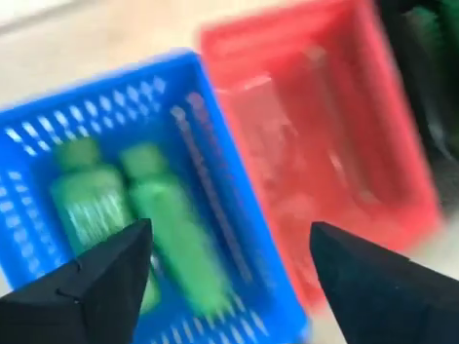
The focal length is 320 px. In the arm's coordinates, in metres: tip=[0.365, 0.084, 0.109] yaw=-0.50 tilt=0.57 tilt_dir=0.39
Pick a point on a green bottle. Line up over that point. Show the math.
Green bottle: pixel (160, 200)
Spot straight below the gripper: (174, 223)
Offset right in the image: about -0.008 m
Offset up in the image: about 0.013 m
Image right, in the arm's axes = (cos(yaw), sin(yaw)) = (cos(-0.50), sin(-0.50)) = (0.878, -0.479)
Image up, in the arm's axes = (-sin(yaw), cos(yaw)) = (0.479, 0.878)
Move = offset right * image right + offset up * image up = -0.008 * (0.878, -0.479) + 0.013 * (0.479, 0.878) = (-0.001, 0.015) m
Target = tip + move = (0.365, 0.084) + (-0.001, 0.015) = (0.364, 0.099) m
Distance to move = sqrt((-0.001)^2 + 0.015^2) = 0.015 m
Lined up to begin with (within 0.02 m)? 0.015 < 0.02, so yes
